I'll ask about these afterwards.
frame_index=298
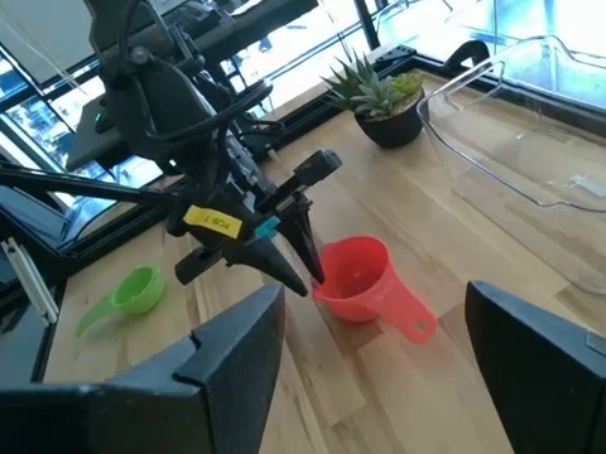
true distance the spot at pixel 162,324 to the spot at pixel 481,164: 44.3 cm.
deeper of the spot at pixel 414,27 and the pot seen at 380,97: The spot at pixel 414,27.
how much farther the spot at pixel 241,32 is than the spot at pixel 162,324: 50.6 cm.
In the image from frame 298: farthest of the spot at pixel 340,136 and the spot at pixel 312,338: The spot at pixel 340,136.
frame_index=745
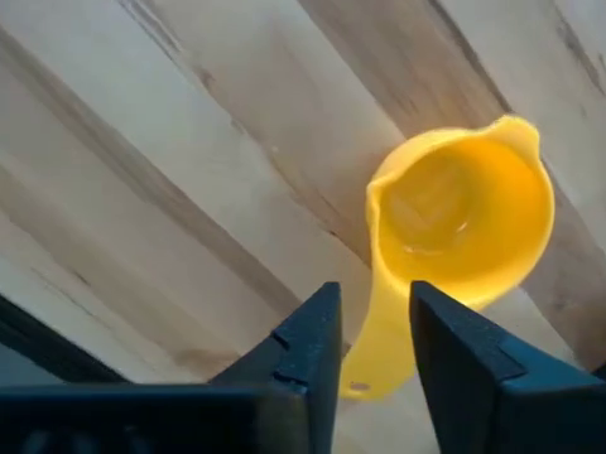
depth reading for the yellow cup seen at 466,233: 18.7 cm.
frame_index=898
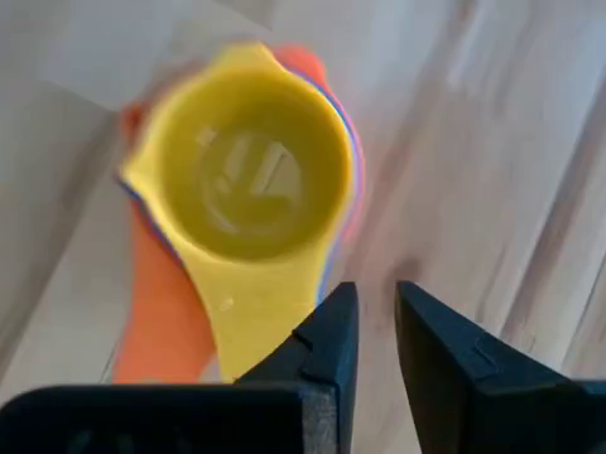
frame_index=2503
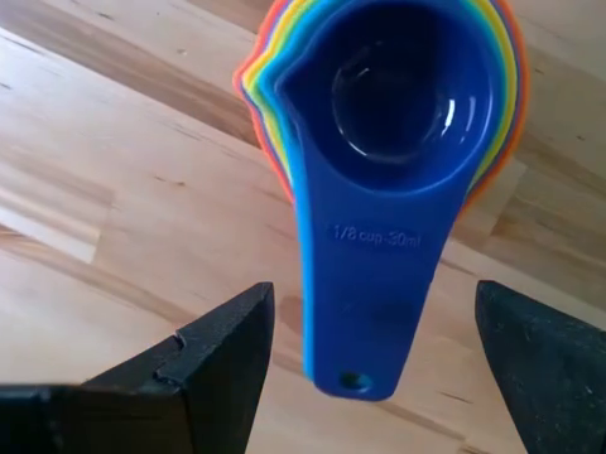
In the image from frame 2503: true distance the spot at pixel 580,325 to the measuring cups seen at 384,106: 7.7 cm.
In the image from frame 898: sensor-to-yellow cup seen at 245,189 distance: 19.4 cm.
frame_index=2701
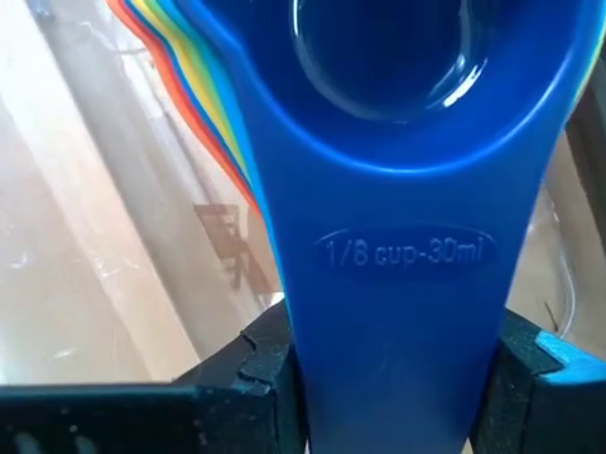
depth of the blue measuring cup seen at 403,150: 5.9 cm.
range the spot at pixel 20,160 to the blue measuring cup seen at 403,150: 14.7 cm.
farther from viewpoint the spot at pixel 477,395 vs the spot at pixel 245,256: The spot at pixel 245,256.
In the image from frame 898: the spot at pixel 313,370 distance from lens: 6.1 cm.
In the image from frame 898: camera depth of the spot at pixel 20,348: 19.7 cm.
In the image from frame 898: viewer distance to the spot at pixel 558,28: 22.0 cm.
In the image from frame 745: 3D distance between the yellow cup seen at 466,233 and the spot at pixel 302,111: 9.4 cm.
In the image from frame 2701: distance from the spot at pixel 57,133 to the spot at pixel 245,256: 7.8 cm.
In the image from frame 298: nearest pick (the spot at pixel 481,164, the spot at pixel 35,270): The spot at pixel 481,164.
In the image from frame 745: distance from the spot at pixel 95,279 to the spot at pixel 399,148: 15.2 cm.
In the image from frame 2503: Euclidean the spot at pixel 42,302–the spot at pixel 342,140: 18.9 cm.
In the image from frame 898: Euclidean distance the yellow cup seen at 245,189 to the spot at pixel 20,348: 12.5 cm.
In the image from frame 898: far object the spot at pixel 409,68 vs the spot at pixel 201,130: The spot at pixel 409,68.
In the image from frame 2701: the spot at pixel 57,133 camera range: 15.1 cm.
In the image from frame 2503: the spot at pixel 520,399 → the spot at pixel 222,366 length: 6.2 cm.
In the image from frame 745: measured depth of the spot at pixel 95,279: 19.8 cm.
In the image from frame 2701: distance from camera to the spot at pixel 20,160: 15.2 cm.
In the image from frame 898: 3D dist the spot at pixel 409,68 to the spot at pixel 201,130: 11.8 cm.
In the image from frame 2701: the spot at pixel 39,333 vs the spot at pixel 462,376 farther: The spot at pixel 39,333.
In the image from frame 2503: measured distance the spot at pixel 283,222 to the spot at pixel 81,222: 10.0 cm.
